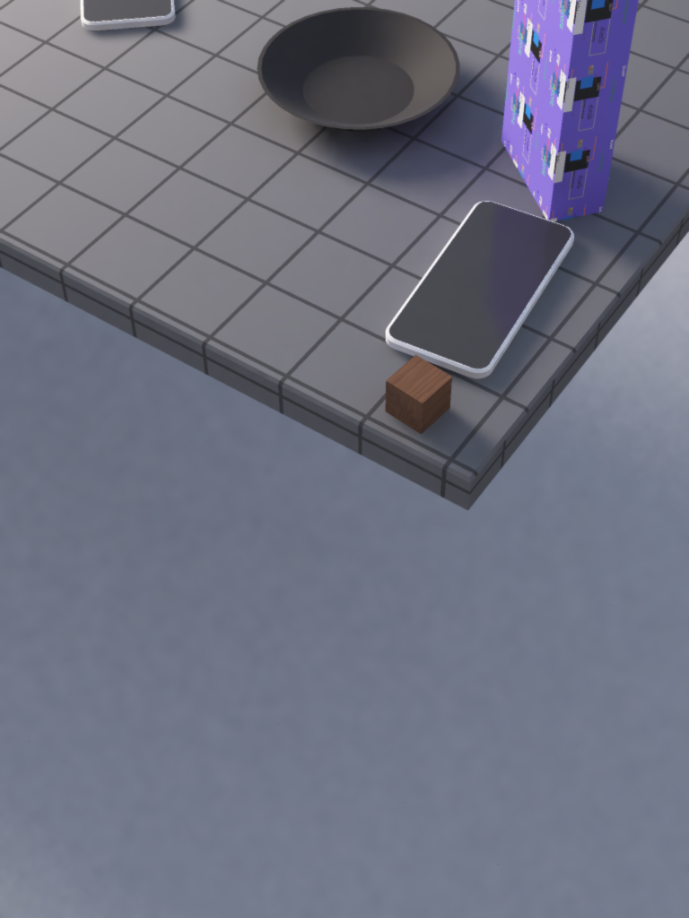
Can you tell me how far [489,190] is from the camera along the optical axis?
100.4 centimetres

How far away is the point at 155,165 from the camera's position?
1.024m

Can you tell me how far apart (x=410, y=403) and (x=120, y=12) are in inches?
18.22

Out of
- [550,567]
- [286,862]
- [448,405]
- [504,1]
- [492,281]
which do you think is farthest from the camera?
[550,567]

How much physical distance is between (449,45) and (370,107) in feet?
0.249

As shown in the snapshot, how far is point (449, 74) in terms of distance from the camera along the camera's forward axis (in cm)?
105.2

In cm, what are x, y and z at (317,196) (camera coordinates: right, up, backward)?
(-1.9, 17.9, -100.2)

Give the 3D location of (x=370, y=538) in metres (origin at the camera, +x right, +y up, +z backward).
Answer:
(0.030, -0.089, -1.640)

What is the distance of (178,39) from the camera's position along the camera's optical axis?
111.7 cm

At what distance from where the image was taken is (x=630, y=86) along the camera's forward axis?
107.7cm

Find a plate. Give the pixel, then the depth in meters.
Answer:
(358, 68), 1.086 meters

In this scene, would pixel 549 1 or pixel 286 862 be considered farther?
pixel 286 862

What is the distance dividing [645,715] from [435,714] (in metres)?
0.214

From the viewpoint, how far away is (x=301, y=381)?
35.19 inches

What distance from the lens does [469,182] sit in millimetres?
1010

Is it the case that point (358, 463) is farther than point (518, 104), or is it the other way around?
point (358, 463)

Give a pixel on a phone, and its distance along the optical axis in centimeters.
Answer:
[480,289], 93.2 centimeters

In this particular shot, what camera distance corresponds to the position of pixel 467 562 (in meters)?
1.618

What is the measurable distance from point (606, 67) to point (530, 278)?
0.137 metres
